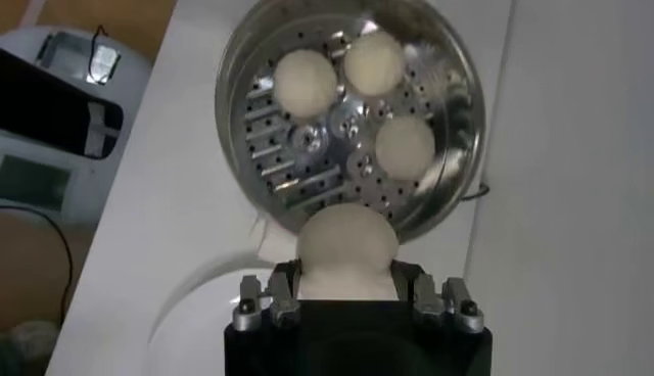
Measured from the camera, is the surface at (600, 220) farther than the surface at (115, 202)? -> No
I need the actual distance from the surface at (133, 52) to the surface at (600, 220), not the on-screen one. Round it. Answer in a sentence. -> In the real scene, the surface at (133, 52) and the surface at (600, 220) are separated by 1.21 m, point to point.
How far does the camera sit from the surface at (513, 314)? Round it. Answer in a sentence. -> The surface at (513, 314) has a depth from the camera of 0.48 m.
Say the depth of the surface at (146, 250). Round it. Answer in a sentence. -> Looking through the camera, the surface at (146, 250) is about 0.49 m away.
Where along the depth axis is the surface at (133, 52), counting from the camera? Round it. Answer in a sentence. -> In this image, the depth of the surface at (133, 52) is roughly 1.02 m.
